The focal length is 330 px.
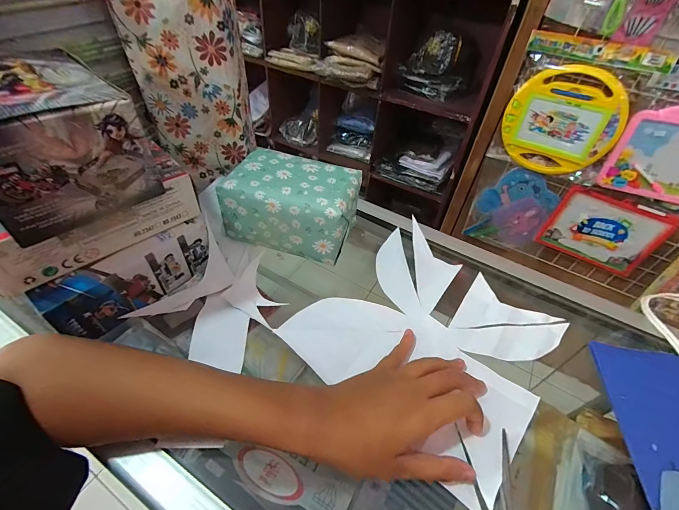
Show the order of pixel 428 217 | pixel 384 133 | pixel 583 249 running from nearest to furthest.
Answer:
pixel 583 249, pixel 384 133, pixel 428 217

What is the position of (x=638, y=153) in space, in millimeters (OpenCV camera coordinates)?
(777, -263, 847)

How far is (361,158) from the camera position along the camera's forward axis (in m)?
1.45

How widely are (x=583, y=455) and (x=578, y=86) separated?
86.5cm

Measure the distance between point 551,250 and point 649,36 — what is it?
634 mm

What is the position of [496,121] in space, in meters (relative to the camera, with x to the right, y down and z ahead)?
(0.484, -0.413, 1.008)

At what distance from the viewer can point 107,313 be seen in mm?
288

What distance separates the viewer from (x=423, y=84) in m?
1.12

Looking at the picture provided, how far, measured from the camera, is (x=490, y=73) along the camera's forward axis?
3.139 feet

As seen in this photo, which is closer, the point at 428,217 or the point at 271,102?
the point at 271,102

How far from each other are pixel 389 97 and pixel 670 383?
1.11 meters

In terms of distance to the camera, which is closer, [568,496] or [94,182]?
[94,182]

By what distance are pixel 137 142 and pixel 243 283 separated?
16.6 cm

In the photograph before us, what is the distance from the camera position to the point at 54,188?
214 millimetres

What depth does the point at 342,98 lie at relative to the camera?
1.41 meters

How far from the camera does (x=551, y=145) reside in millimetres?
935

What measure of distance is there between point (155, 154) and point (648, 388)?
19.90 inches

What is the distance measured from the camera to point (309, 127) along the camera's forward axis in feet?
4.91

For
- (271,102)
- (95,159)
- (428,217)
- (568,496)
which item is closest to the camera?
(95,159)

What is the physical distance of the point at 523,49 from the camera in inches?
34.22

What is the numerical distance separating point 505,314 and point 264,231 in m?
0.28

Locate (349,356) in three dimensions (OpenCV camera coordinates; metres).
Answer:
(0.010, 0.095, 0.307)

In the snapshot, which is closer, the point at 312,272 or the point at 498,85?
the point at 498,85
